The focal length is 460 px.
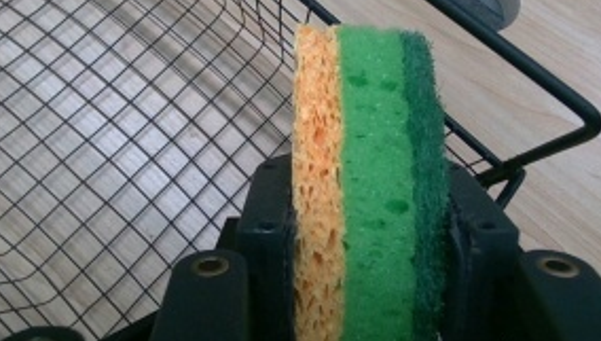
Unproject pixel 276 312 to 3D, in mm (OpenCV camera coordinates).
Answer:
(-4, 24, 77)

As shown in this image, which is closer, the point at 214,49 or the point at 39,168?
the point at 39,168

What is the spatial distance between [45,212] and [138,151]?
44mm

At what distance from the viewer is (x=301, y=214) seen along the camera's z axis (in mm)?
80

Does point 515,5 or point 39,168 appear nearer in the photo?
point 39,168

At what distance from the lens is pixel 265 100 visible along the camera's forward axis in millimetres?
218

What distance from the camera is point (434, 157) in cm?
8.1

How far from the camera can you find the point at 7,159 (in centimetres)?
19.8

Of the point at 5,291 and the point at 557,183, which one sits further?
the point at 557,183

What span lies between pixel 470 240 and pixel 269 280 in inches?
1.32

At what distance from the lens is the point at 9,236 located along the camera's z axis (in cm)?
19.0

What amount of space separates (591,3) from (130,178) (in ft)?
0.89

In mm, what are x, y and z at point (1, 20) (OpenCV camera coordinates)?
(-138, -70, 216)

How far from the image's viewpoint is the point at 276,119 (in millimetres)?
216

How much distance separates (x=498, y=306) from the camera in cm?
7.5

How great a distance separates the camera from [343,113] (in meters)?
0.08

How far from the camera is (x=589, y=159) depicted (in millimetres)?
232

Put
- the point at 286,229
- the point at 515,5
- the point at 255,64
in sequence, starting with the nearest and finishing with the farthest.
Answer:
1. the point at 286,229
2. the point at 255,64
3. the point at 515,5

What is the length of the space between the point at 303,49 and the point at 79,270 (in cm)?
15.0

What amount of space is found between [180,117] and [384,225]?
15.5cm

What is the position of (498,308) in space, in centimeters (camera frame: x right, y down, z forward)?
(3.3, 2.3, 7.5)

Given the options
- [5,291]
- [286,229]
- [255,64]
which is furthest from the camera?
[255,64]

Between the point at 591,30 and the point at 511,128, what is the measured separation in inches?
3.37
